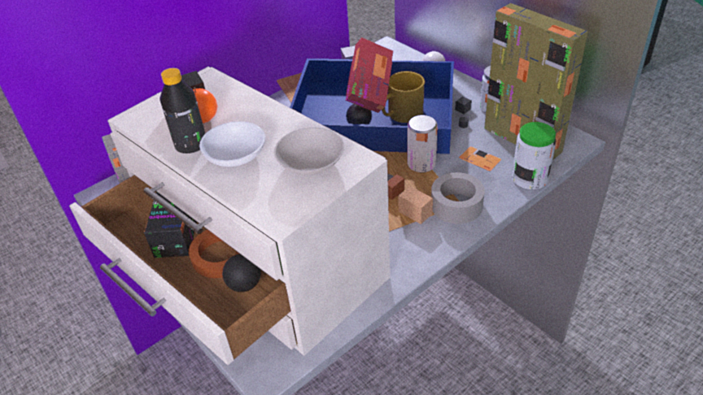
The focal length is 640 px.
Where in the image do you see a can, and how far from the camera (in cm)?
(421,143), 143.3 cm

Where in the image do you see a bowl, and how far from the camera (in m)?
(233,143), 1.120 m

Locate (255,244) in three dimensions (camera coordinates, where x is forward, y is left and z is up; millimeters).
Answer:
(992, 148, -73)

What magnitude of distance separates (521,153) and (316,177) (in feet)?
1.781

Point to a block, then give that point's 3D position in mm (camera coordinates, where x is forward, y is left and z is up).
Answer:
[463, 105], at (1639, -287, 237)

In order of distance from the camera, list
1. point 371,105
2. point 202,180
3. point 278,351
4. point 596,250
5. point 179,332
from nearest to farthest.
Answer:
point 202,180
point 278,351
point 371,105
point 179,332
point 596,250

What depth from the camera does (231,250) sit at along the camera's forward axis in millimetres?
1197

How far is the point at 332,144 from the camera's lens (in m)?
1.085

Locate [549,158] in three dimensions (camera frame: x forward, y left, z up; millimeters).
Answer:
(1377, -426, 83)

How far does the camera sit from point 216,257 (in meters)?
1.188

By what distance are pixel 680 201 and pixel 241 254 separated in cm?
215.5

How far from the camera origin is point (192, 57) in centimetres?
178.0

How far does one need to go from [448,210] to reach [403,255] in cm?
13.9

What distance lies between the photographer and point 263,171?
106.6cm

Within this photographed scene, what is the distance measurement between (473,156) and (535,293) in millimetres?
794

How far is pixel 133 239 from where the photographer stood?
4.052 feet

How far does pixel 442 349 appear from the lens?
7.108ft

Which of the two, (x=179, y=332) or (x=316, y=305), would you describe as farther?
(x=179, y=332)

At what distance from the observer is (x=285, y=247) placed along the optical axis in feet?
3.147
